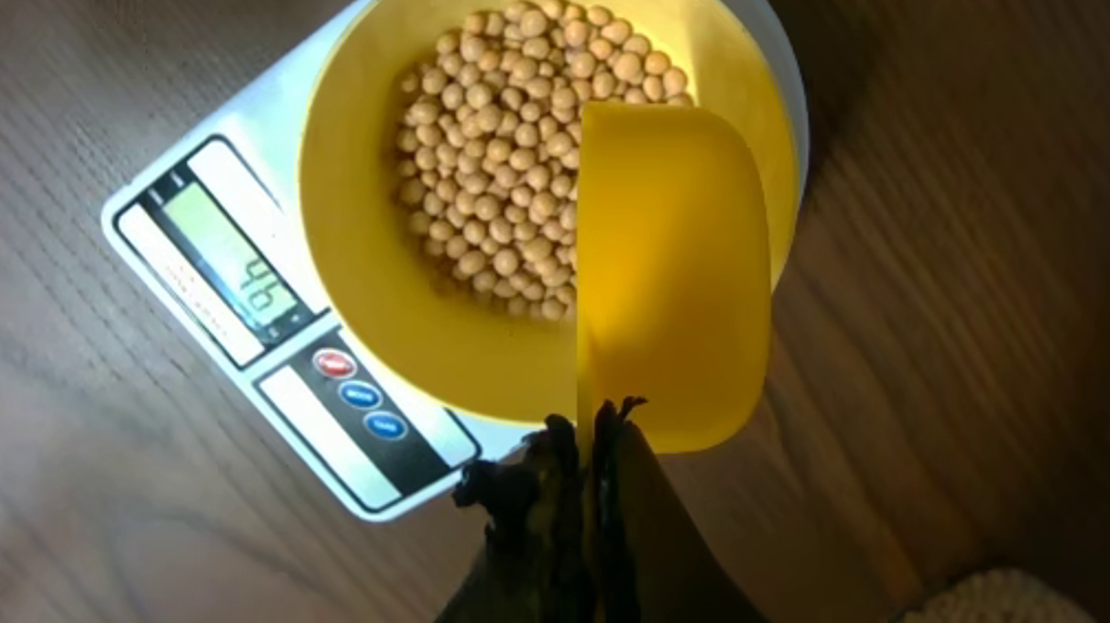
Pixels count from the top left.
A string stretched from the scale at column 201, row 225 to the scoop at column 670, row 238 would measure eighteen centimetres.
In the depth comparison of the scale at column 201, row 225 and the bowl at column 490, row 359, the closer one is the bowl.
